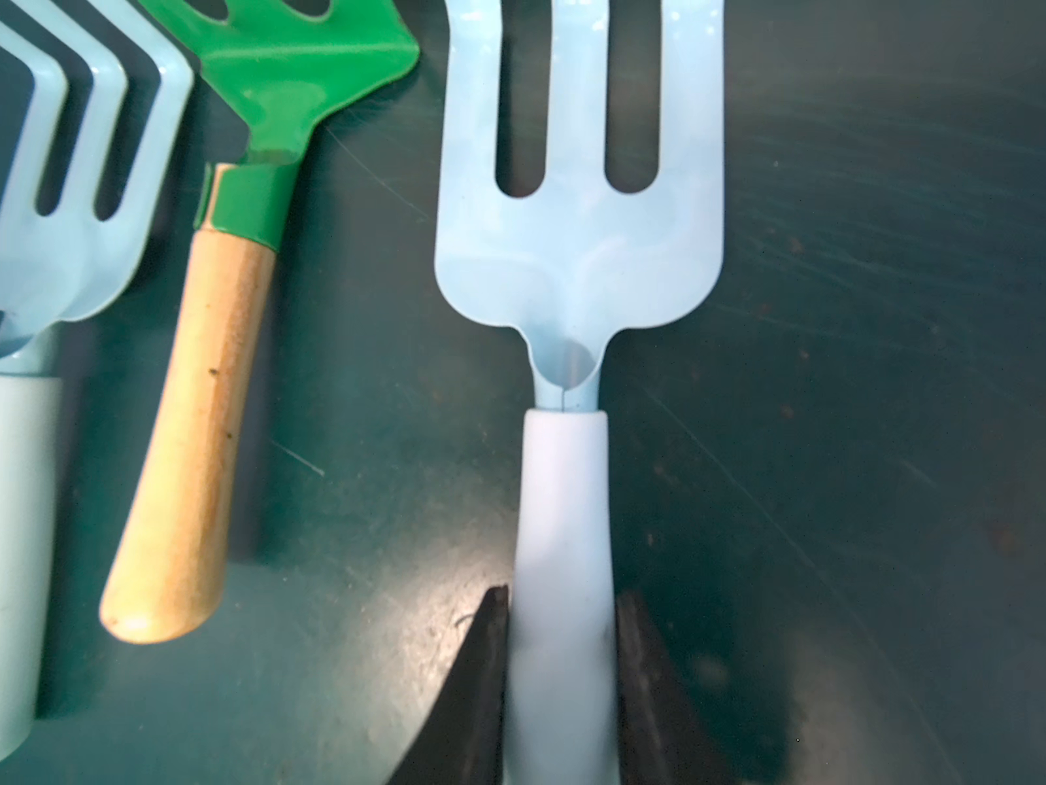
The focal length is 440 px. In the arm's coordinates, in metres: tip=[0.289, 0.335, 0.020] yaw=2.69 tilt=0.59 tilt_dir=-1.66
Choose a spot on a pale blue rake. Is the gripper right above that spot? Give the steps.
Pale blue rake: pixel (576, 258)
Going straight down, the gripper lands at: (542, 631)
Offset right in the image ≈ 0.005 m
Offset up in the image ≈ 0.078 m
Image right, in the arm's axes = (cos(yaw), sin(yaw)) = (cos(2.69), sin(2.69)) = (-0.900, 0.436)
Image up, in the arm's axes = (-sin(yaw), cos(yaw)) = (-0.436, -0.900)
Move = offset right · image right + offset up · image up = 0.005 · (-0.900, 0.436) + 0.078 · (-0.436, -0.900) = (-0.039, -0.068) m
New position = tip + move = (0.289, 0.335) + (-0.039, -0.068) = (0.250, 0.267) m
Distance to move = √((-0.039)² + (-0.068)²) = 0.078 m
Lined up (within 0.02 m)? 0.078 ≥ 0.02, so no
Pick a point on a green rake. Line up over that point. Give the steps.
Green rake: pixel (295, 88)
Going straight down, the gripper lands at: (542, 631)
Offset right in the image ≈ -0.075 m
Offset up in the image ≈ 0.129 m
Image right, in the arm's axes = (cos(yaw), sin(yaw)) = (cos(2.69), sin(2.69)) = (-0.900, 0.436)
Image up, in the arm's axes = (-sin(yaw), cos(yaw)) = (-0.436, -0.900)
Move = offset right · image right + offset up · image up = -0.075 · (-0.900, 0.436) + 0.129 · (-0.436, -0.900) = (0.011, -0.149) m
New position = tip + move = (0.289, 0.335) + (0.011, -0.149) = (0.300, 0.186) m
Distance to move = √(0.011² + (-0.149)²) = 0.149 m
Already lined up (within 0.02 m)? 0.149 ≥ 0.02, so no
